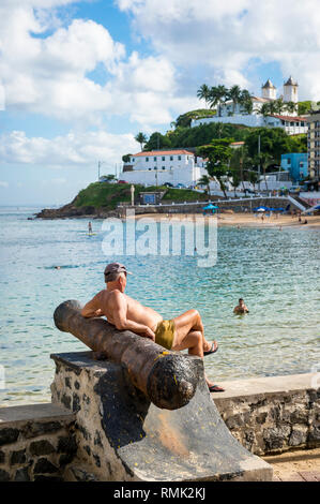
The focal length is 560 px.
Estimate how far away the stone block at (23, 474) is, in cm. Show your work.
Endpoints: (14, 477), (29, 477)
Actual size ≈ 12.0 cm
Apparent size = 29 - 14 = 15 px
Distance = focal length × actual size / apparent size = 560 × 12.0 / 15 = 448.0 cm
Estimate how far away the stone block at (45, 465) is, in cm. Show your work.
Endpoints: (33, 469), (58, 469)
Actual size ≈ 19.1 cm
Apparent size = 58 - 33 = 25 px
Distance = focal length × actual size / apparent size = 560 × 19.1 / 25 = 427.8 cm
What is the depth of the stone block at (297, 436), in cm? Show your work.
Endpoints: (296, 424), (296, 446)
Actual size ≈ 20.9 cm
Apparent size = 446 - 424 = 22 px
Distance = focal length × actual size / apparent size = 560 × 20.9 / 22 = 532.0 cm
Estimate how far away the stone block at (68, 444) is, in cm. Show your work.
Endpoints: (57, 446), (76, 446)
Actual size ≈ 15.2 cm
Apparent size = 76 - 57 = 19 px
Distance = focal length × actual size / apparent size = 560 × 15.2 / 19 = 448.0 cm
